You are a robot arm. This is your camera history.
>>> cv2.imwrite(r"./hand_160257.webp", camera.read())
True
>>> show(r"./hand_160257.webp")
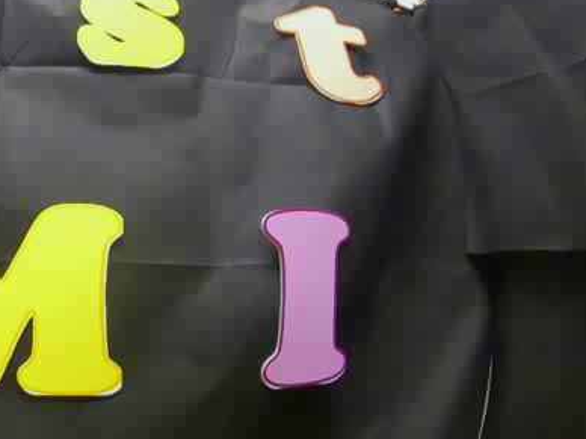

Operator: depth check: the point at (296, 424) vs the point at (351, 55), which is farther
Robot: the point at (351, 55)
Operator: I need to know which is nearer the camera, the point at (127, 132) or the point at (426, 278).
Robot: the point at (127, 132)
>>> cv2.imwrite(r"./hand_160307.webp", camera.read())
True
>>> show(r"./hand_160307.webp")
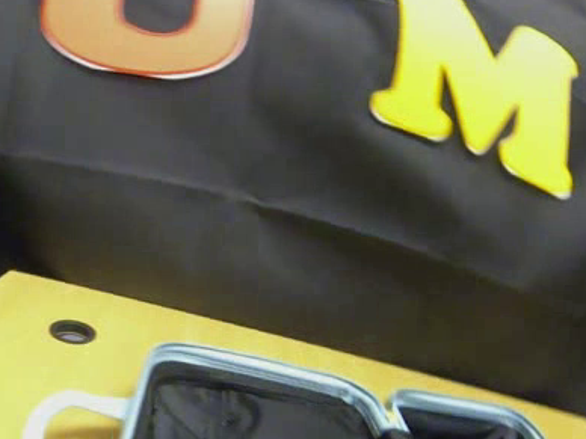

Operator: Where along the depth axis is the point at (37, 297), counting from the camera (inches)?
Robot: about 19.9 inches
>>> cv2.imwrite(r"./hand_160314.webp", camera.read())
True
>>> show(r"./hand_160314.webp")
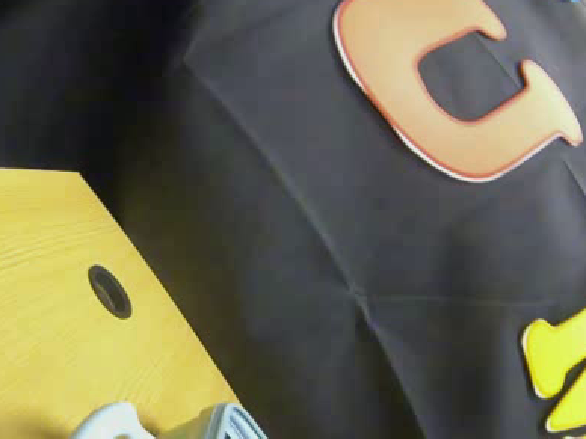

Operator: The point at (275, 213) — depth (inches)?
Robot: about 19.2 inches
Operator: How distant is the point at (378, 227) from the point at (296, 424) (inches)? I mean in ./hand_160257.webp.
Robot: about 15.4 inches
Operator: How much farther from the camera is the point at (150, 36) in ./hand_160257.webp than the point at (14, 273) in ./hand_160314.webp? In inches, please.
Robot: 20.1 inches
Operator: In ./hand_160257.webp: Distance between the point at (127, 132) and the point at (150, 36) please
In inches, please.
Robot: about 8.8 inches
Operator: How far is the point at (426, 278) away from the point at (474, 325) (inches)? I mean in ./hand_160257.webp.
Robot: about 5.3 inches
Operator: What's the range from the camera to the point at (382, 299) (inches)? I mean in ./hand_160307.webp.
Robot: about 25.5 inches
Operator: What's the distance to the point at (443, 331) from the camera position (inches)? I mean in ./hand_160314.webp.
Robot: about 20.0 inches
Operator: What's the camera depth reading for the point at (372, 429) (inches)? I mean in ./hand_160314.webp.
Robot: about 19.8 inches
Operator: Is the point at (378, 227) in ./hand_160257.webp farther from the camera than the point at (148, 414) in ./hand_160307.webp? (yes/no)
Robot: yes
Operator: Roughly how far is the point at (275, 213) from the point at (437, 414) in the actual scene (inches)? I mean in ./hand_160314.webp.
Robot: about 12.3 inches
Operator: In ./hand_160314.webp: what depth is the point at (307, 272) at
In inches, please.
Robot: about 19.4 inches
